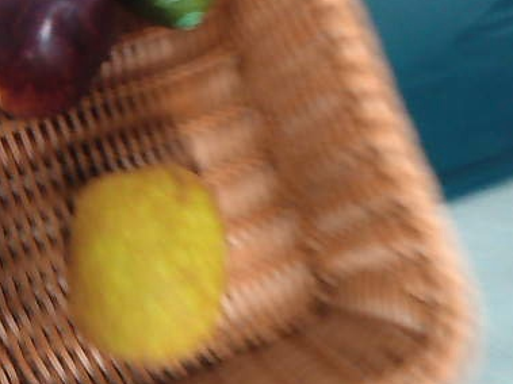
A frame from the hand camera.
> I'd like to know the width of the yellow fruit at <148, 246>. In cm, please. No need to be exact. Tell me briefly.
Best guess: 5 cm.
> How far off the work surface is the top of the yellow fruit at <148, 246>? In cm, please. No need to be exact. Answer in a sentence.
It reaches 6 cm.
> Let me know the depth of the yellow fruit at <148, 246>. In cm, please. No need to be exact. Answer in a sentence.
The camera is 21 cm from the yellow fruit at <148, 246>.
